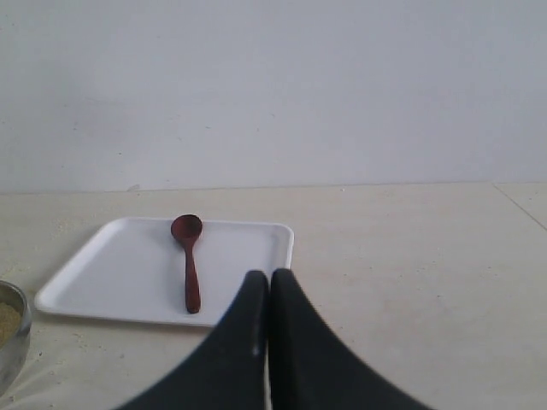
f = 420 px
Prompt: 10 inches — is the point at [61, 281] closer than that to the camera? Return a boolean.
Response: False

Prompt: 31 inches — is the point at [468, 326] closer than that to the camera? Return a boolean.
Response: True

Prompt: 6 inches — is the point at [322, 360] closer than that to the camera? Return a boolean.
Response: True

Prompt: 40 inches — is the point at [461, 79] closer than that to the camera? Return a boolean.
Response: True

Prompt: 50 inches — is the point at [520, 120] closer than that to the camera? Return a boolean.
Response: True

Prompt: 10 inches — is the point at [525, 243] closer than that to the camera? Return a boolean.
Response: False

